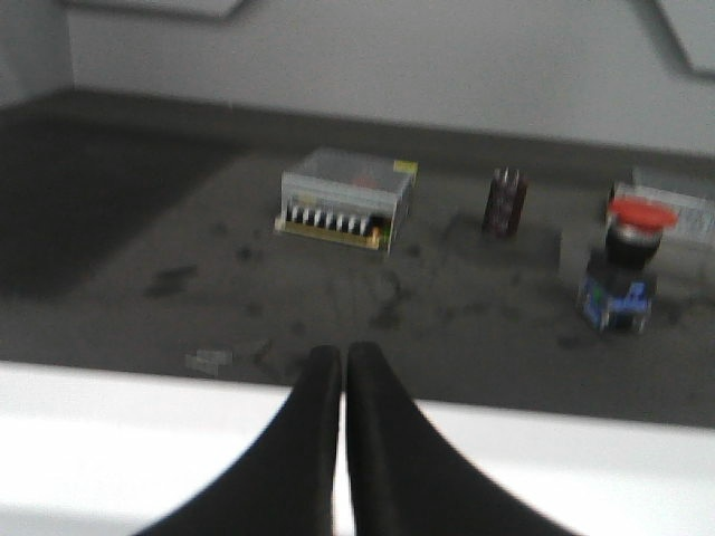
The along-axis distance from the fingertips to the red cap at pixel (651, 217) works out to 21.3 cm.
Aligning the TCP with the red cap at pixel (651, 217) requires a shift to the right.
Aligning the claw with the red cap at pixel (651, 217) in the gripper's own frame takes 19.0 cm to the right and 3.4 cm down.
